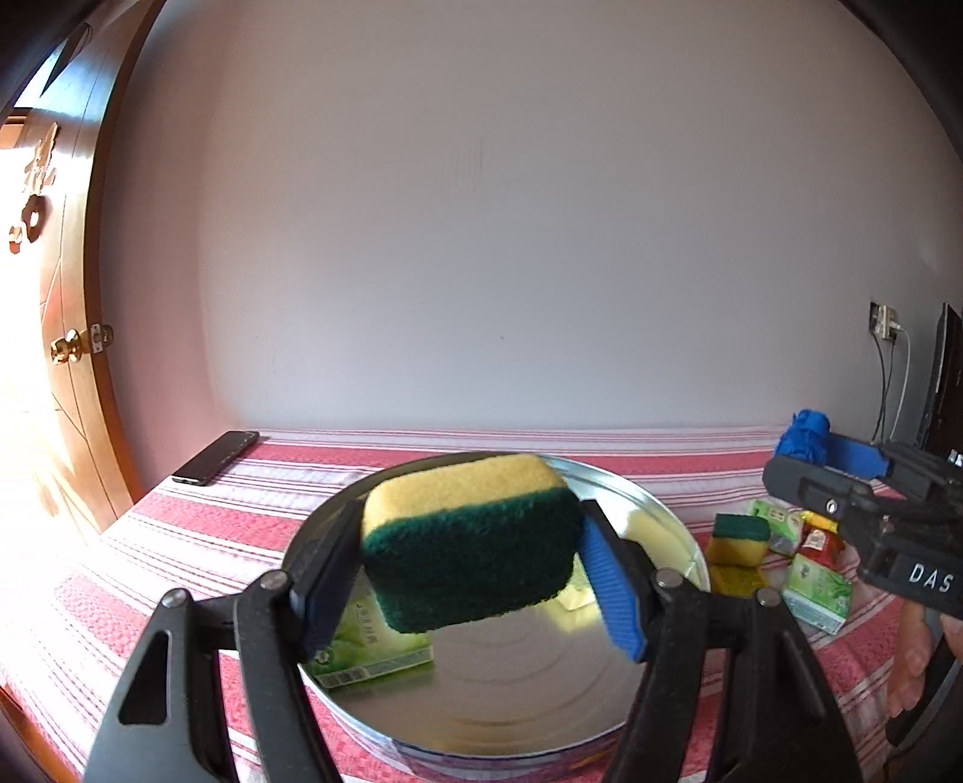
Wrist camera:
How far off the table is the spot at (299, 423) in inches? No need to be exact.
about 0 in

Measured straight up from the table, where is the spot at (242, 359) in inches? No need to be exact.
about 5 in

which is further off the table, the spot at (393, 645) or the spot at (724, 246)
the spot at (724, 246)

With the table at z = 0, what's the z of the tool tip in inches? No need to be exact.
about 5 in

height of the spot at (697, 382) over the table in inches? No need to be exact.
about 3 in

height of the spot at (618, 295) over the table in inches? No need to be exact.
about 8 in

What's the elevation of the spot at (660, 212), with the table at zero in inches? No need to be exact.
about 13 in

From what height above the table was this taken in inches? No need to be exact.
about 8 in

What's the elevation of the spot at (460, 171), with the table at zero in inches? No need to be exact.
about 15 in

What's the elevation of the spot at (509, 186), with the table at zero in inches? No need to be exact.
about 14 in

